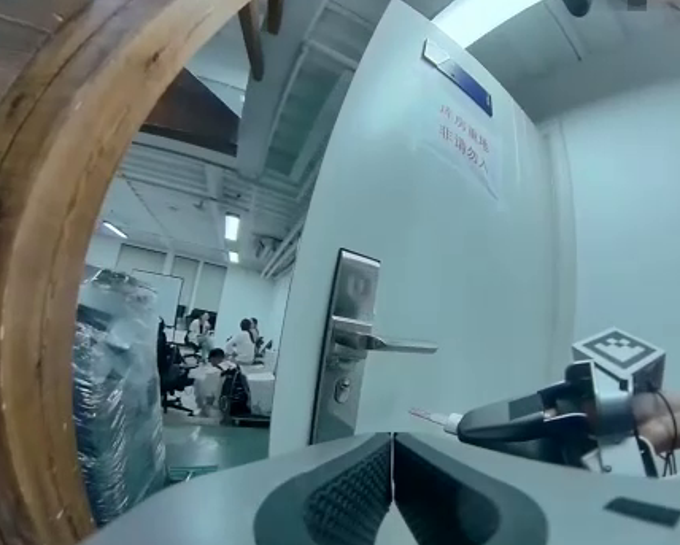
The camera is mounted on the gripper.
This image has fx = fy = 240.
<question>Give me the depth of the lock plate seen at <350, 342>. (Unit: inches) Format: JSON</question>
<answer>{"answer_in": 13.5}</answer>
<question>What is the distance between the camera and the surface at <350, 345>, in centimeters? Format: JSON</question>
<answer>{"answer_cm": 34.3}</answer>
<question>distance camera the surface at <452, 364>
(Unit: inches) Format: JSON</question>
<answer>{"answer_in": 16.7}</answer>
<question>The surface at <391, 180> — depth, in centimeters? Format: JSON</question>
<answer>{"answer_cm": 42.4}</answer>
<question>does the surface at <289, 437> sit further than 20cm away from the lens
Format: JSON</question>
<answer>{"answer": true}</answer>
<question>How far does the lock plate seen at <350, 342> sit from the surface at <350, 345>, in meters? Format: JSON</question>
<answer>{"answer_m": 0.005}</answer>
